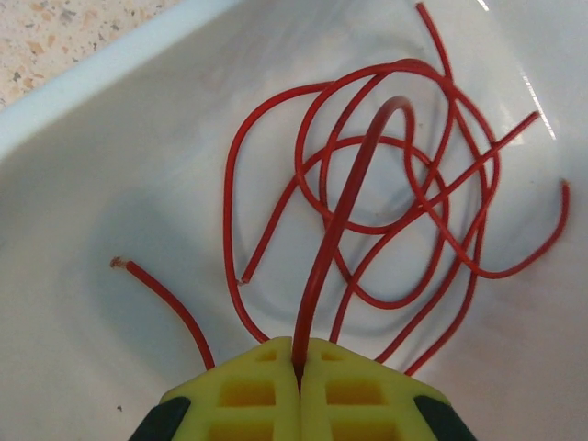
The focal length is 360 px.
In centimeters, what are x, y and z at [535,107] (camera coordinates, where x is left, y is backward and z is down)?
(-12.1, -18.0, -5.9)

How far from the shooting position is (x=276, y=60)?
12.8cm

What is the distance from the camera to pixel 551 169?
18.4 cm

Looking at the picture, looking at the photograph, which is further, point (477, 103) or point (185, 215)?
point (477, 103)

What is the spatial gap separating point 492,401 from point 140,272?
13.7cm

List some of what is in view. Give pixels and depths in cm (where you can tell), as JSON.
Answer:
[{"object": "red coil", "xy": [402, 223], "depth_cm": 15.6}, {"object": "single red strand", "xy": [344, 221]}, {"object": "white tray", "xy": [111, 64], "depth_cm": 6.0}]

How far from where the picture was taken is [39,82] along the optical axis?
11.2 cm

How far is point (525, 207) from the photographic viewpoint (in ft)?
0.60

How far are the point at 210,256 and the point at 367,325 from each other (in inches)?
2.85

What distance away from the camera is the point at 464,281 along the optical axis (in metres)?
0.17

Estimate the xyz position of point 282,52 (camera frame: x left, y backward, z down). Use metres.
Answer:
(0.005, -0.129, -0.062)

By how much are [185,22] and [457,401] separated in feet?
0.52

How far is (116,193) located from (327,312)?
3.54 inches

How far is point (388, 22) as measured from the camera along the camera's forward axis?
0.498 ft

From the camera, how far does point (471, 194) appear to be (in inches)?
6.80

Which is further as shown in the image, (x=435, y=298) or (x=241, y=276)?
(x=435, y=298)

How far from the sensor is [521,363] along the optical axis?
139 mm

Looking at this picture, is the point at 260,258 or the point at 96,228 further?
the point at 260,258
